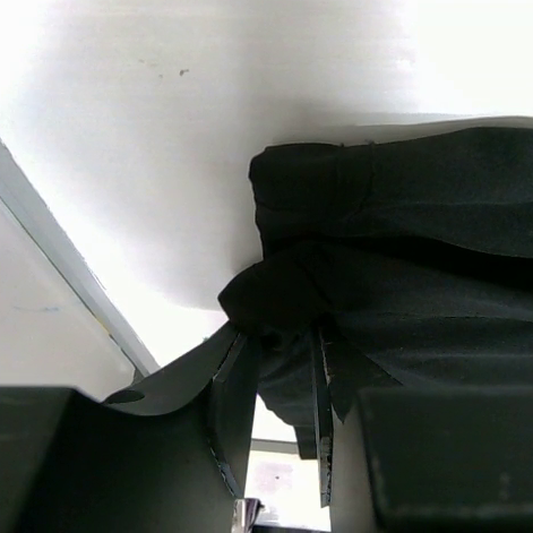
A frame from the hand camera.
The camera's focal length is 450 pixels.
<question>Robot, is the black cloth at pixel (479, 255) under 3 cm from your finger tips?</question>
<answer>no</answer>
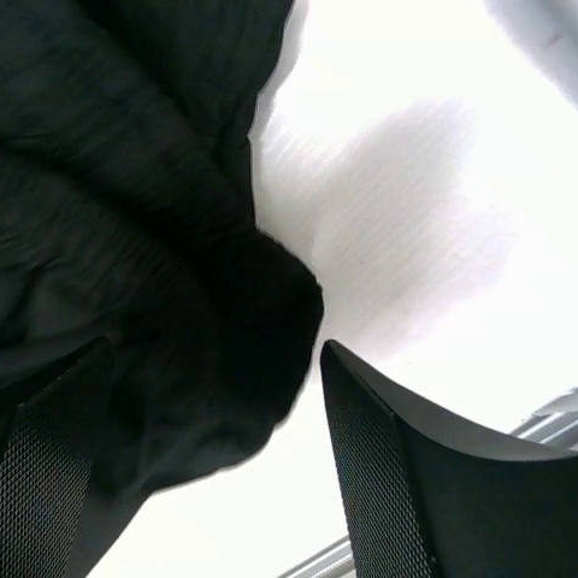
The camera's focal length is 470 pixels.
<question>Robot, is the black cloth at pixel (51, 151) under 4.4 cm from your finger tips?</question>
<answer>no</answer>
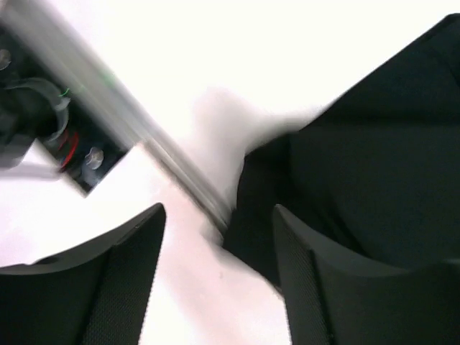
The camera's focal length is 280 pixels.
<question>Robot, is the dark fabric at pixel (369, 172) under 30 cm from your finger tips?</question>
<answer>yes</answer>
